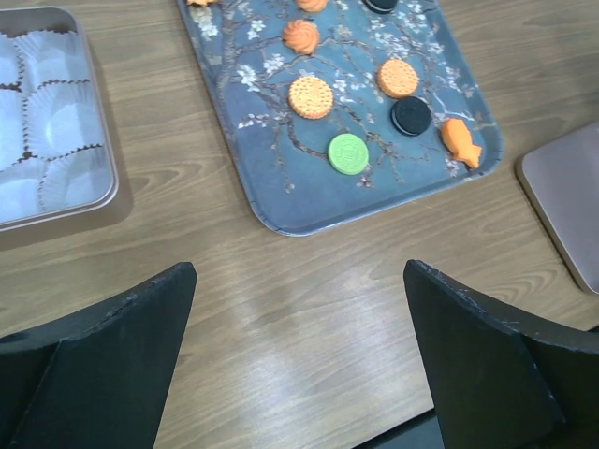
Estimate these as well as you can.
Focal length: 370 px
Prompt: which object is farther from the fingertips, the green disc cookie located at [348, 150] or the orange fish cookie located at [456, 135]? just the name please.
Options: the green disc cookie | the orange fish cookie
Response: the orange fish cookie

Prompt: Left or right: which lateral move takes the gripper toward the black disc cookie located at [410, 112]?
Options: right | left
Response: right

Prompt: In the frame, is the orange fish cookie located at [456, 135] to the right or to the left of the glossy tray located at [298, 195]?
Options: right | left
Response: right

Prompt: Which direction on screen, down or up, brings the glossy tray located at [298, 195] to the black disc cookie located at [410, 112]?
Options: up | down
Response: up

